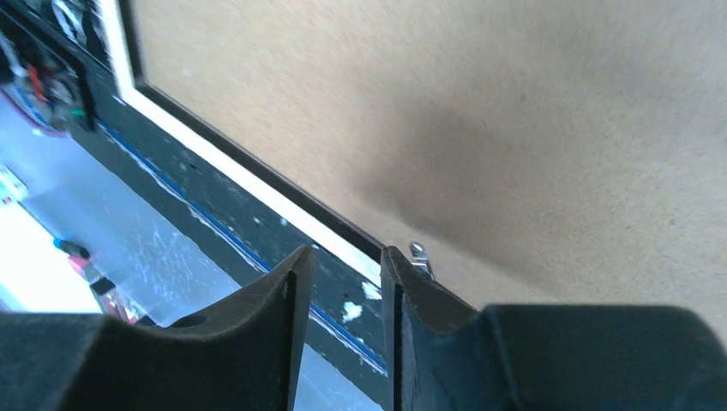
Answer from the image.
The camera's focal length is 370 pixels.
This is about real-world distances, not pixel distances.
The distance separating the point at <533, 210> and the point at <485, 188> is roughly 2 cm.
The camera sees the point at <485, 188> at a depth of 14 cm.
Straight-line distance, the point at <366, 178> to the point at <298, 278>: 6 cm.
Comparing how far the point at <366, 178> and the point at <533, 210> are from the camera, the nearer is the point at <533, 210>.
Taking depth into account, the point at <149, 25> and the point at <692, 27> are 23 cm apart.
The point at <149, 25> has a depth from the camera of 19 cm.
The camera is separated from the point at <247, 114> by 19 cm.
